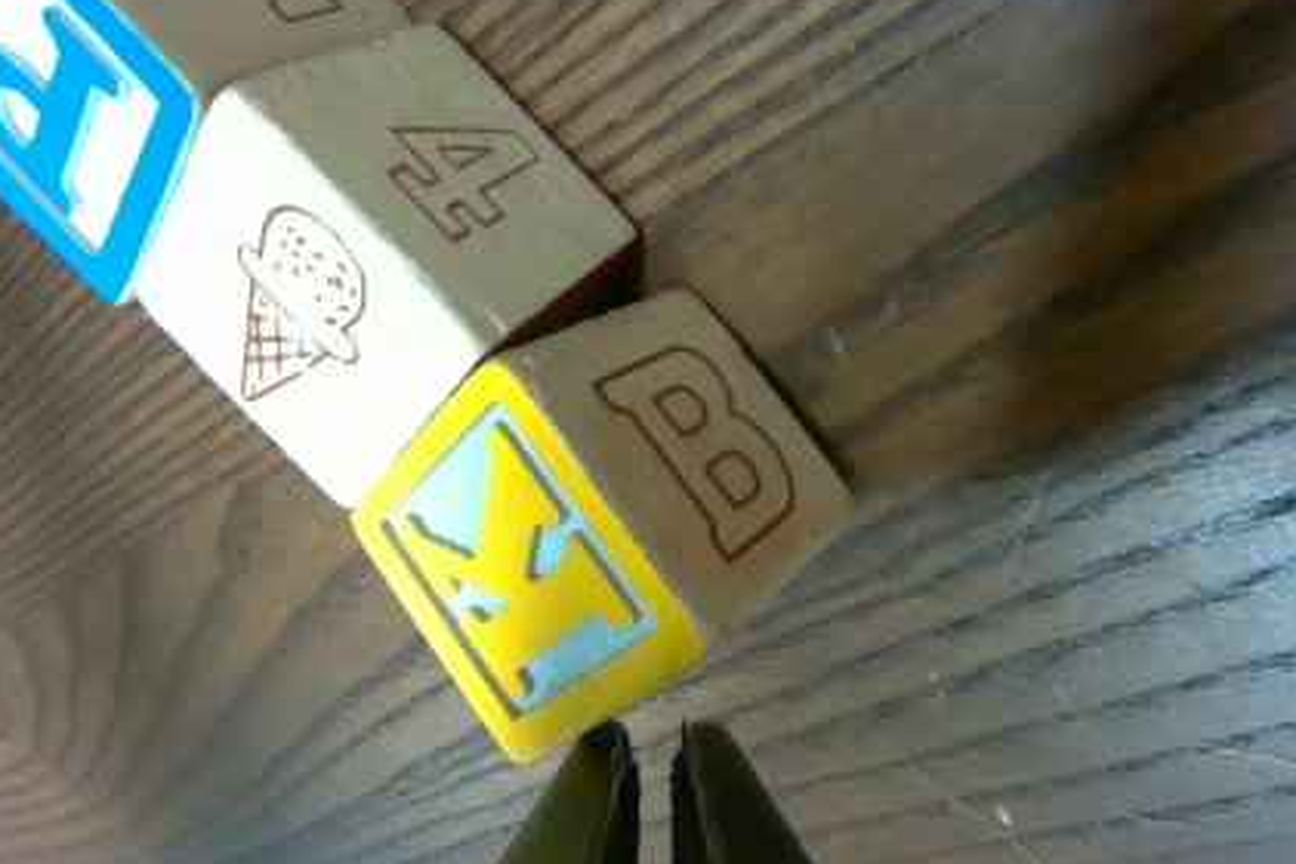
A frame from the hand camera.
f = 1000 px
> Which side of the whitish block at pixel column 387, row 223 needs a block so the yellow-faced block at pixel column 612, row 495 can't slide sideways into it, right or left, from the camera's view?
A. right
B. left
A.
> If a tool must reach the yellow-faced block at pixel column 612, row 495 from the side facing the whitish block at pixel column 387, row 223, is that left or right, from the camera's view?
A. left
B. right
A.
